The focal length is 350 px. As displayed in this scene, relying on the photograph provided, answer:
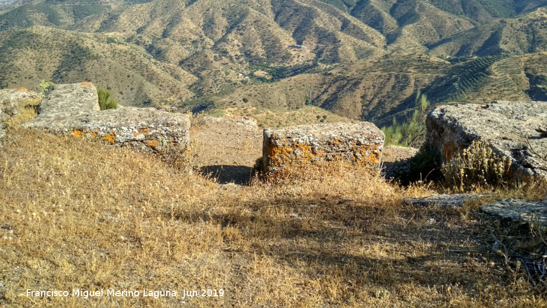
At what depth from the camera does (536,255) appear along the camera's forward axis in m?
3.23

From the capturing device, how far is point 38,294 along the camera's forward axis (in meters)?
2.67

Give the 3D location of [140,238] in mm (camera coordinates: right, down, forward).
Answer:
(-1389, 877, 3615)

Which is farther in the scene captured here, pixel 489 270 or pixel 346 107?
pixel 346 107

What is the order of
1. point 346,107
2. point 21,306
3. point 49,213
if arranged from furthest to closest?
point 346,107 → point 49,213 → point 21,306

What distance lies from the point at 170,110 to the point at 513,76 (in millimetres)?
57684

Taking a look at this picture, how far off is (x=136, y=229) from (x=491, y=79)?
2497 inches

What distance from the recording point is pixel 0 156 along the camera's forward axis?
4.89 meters

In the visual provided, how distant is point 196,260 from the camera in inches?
133

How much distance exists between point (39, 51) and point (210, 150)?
8047cm

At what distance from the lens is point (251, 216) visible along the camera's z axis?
4379 millimetres

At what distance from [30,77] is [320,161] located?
72.8 meters

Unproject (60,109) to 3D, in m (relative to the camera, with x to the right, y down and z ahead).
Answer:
(-4.26, -0.88, 6.93)

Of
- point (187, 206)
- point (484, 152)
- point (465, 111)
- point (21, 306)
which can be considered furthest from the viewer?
point (465, 111)

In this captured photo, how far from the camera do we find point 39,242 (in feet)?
10.7

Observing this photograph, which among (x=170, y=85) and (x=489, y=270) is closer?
(x=489, y=270)

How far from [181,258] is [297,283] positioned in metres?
1.13

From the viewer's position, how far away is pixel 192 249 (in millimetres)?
3518

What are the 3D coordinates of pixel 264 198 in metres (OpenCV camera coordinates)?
(-0.13, 0.64, 5.07)

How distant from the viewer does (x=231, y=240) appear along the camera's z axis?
380 cm

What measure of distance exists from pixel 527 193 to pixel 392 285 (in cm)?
282

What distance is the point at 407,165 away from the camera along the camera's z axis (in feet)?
25.7

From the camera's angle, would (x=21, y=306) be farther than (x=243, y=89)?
No
